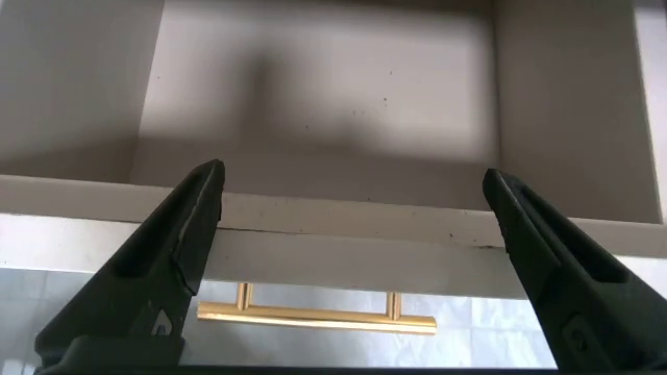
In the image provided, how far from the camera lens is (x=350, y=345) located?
612 mm

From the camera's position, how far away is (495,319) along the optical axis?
0.62m

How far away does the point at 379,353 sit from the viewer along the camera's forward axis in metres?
0.60

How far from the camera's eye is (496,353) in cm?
60.5

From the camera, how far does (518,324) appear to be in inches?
24.29

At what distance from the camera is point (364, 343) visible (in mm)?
612

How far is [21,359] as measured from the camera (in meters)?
0.57

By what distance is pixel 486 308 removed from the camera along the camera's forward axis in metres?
0.62

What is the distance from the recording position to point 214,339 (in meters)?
0.59
